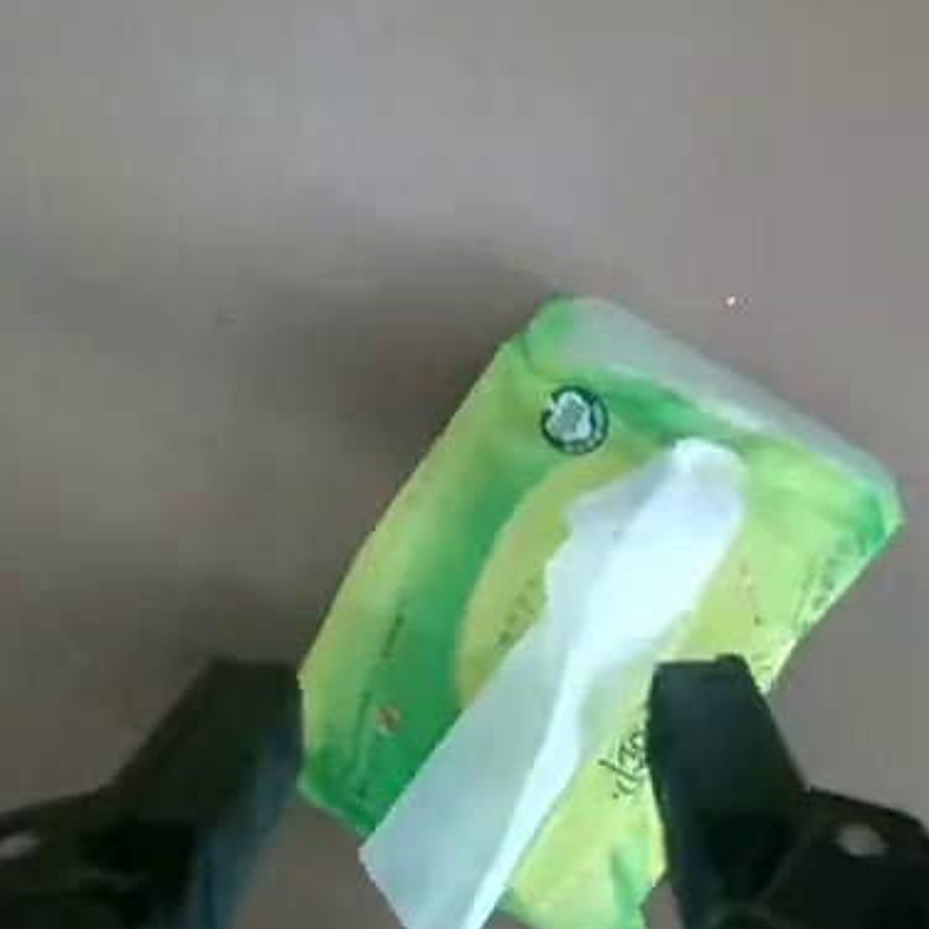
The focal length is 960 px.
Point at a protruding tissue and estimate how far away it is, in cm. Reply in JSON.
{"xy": [584, 643], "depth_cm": 20.0}
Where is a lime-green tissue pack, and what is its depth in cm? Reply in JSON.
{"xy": [599, 596], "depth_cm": 19.9}
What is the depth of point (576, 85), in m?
0.25
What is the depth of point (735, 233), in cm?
26.0
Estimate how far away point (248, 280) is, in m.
0.25
